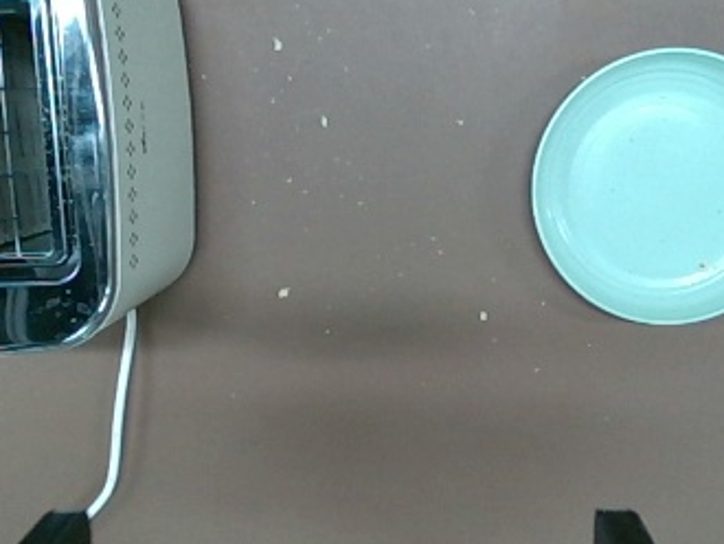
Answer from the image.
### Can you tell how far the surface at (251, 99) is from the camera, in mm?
628 mm

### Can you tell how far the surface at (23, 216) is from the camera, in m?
0.484 m

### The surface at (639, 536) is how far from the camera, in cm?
13.7 cm

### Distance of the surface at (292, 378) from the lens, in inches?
26.3 in

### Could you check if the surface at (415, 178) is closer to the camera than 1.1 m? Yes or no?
yes

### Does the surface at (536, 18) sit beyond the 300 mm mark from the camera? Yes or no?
yes

